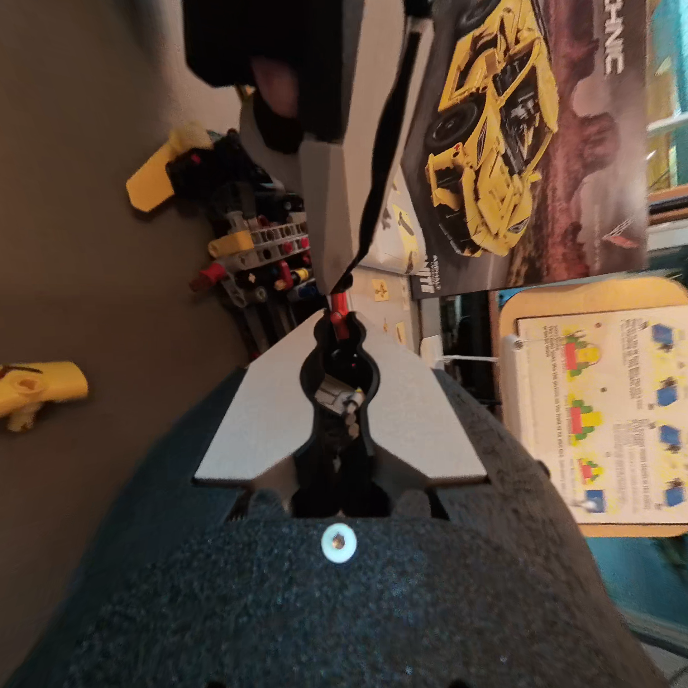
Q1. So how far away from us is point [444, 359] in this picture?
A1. Approx. 0.548 meters.

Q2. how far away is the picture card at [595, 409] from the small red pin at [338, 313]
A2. Approx. 0.433 meters.

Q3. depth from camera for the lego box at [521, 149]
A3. Approx. 0.348 meters.

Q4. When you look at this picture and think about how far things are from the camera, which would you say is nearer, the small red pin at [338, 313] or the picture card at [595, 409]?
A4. The small red pin.

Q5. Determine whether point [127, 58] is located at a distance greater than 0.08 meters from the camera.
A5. Yes.

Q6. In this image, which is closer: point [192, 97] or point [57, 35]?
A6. Point [57, 35].

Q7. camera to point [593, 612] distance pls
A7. Approx. 0.045 meters.

